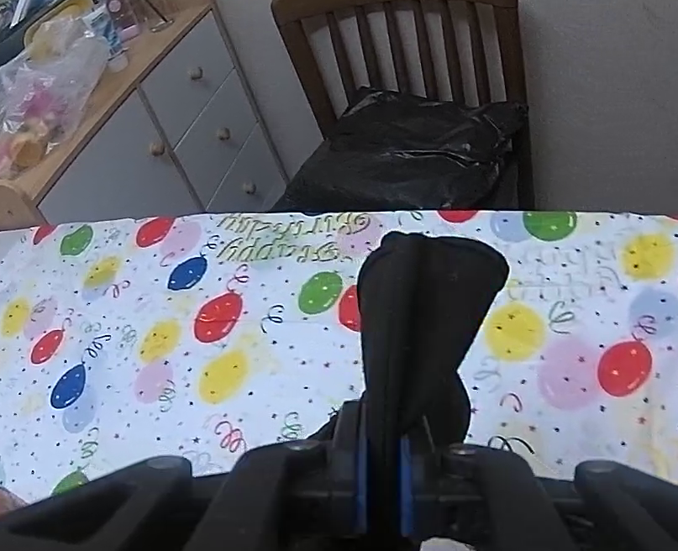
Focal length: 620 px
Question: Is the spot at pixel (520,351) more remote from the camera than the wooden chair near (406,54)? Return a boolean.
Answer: false

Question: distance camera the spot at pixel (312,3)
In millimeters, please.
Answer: about 1047 mm

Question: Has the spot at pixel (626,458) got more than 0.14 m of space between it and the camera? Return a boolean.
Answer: true

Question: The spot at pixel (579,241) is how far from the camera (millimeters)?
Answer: about 453 mm

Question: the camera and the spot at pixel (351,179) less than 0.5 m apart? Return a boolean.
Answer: false

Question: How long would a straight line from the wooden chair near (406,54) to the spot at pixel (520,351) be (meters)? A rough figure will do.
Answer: about 0.84 m

